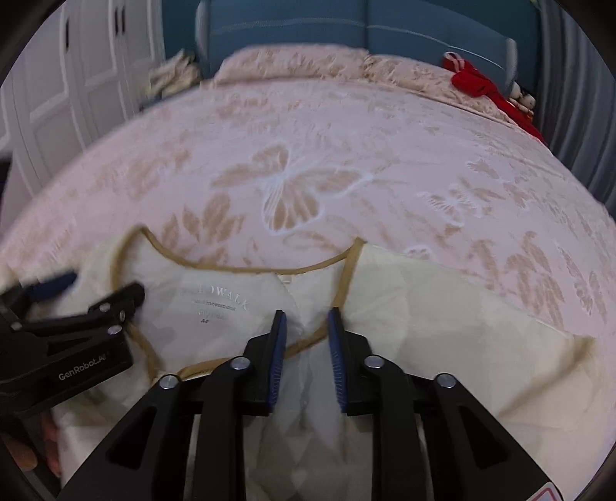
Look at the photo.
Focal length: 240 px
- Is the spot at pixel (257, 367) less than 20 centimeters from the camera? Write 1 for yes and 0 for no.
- 1
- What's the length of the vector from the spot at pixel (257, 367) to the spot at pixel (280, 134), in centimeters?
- approx 31.0 centimeters
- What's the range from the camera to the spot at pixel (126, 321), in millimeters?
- The spot at pixel (126, 321) sits about 98 millimeters away.
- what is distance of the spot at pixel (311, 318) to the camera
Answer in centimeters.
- Approximately 12.3 centimeters.
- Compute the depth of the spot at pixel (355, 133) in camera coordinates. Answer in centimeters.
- About 30.9 centimeters.
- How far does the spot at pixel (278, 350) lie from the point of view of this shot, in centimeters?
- I'd say 8.9 centimeters.
